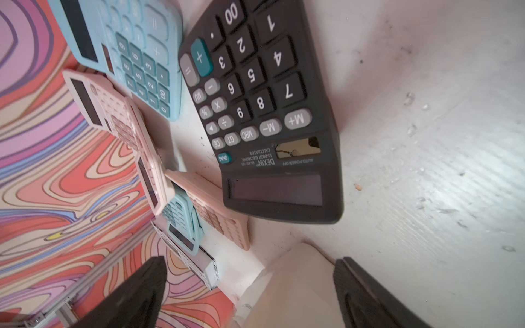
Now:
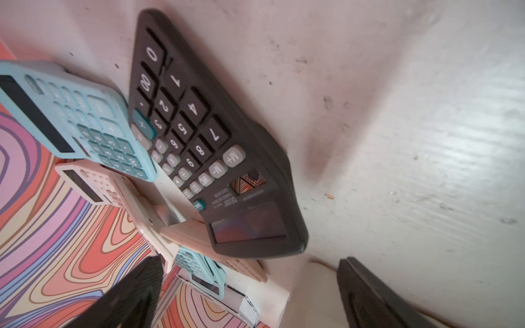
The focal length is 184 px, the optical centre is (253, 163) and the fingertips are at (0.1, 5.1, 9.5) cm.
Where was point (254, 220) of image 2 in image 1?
[286, 186]
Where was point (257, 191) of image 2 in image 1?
[305, 159]
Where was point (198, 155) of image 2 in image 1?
[255, 107]
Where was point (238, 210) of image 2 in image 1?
[271, 172]
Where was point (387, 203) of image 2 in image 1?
[410, 207]
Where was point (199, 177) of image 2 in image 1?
[243, 130]
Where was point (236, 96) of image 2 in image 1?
[319, 62]
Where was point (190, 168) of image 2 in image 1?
[236, 118]
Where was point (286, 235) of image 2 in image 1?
[321, 206]
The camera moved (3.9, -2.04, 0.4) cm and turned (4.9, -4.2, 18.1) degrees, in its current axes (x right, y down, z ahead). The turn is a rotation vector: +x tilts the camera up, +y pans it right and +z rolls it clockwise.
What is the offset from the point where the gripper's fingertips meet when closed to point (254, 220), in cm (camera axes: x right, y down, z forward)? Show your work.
Match in image 1: (286, 186)
Lens distortion: small
Without the rotation = (286, 186) rotated by (-4.9, 4.2, -18.1) degrees = (309, 189)
Parallax in x = 309 - 254 = 55 px
Pixels from centre = 309 - 253 = 56 px
Depth = (focal length * move right - pixels from centre * move ahead) / parallax = (184 * 3.9 - 56 * 0.4) / 55 = (717.6 - 22.4) / 55 = 695.2 / 55 = 12.6 cm
Right of the camera: about 0.1 cm
Down from the camera: about 3.7 cm
Offset = (right, down, depth) - fingertips = (0.1, 3.7, 12.6) - (0.1, 5.1, 9.5) = (0.0, -1.4, 3.1) cm
Between the fingers? no
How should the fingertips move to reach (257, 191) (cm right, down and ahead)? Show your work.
Match in image 1: (305, 159)
Lens distortion: small
Without the rotation = (305, 159) rotated by (-4.9, 4.2, -18.1) degrees = (318, 156)
Parallax in x = 318 - 257 = 61 px
Pixels from centre = 318 - 253 = 65 px
Depth = (focal length * move right - pixels from centre * move ahead) / parallax = (184 * 3.9 - 65 * 0.4) / 61 = (717.6 - 26) / 61 = 691.6 / 61 = 11.3 cm
Right of the camera = (x - centre x) * depth / focal length = (257 - 253) * 11.3 / 184 = 0.2 cm
Down from the camera = (y - centre y) * depth / focal length = (191 - 163) * 11.3 / 184 = 1.7 cm
Offset = (right, down, depth) - fingertips = (0.2, 1.7, 11.3) - (0.1, 5.1, 9.5) = (0.1, -3.4, 1.8) cm
Between the fingers? no
